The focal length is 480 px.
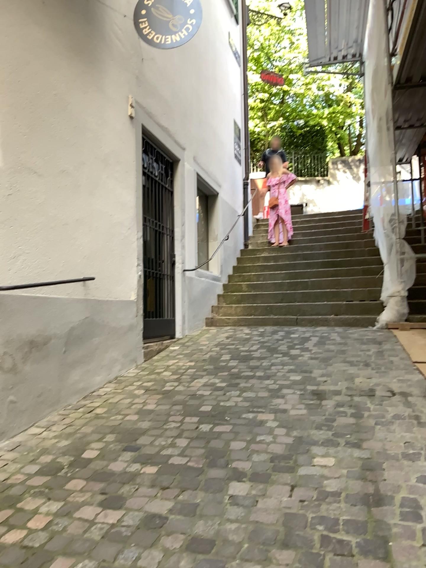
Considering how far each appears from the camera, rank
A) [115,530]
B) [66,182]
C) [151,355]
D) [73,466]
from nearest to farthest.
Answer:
[115,530] → [73,466] → [66,182] → [151,355]

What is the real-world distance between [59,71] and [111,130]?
760 millimetres

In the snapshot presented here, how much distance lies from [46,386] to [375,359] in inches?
101

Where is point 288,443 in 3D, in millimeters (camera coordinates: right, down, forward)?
(374, 810, 2385)

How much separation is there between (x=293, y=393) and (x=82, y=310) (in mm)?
1628

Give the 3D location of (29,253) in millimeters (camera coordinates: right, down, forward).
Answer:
(-1145, -182, 2939)

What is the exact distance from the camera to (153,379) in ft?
12.3

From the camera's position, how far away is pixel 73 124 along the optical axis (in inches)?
136

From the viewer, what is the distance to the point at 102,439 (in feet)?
8.52

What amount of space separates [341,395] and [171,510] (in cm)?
160

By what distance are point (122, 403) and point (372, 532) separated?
1957 mm

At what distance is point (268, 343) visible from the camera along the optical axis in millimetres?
4855

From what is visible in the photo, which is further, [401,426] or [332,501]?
[401,426]

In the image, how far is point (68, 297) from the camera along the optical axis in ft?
11.0

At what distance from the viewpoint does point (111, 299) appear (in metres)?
3.93

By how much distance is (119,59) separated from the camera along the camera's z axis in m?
4.19

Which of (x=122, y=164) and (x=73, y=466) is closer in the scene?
(x=73, y=466)

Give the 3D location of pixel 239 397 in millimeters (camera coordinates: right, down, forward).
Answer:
(172, 767, 3172)

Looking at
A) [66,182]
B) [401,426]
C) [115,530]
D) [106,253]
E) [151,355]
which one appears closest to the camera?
[115,530]

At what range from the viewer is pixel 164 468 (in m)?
2.20

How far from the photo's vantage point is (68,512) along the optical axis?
1.88m

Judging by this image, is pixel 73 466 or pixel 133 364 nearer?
pixel 73 466

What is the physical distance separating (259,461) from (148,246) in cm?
315
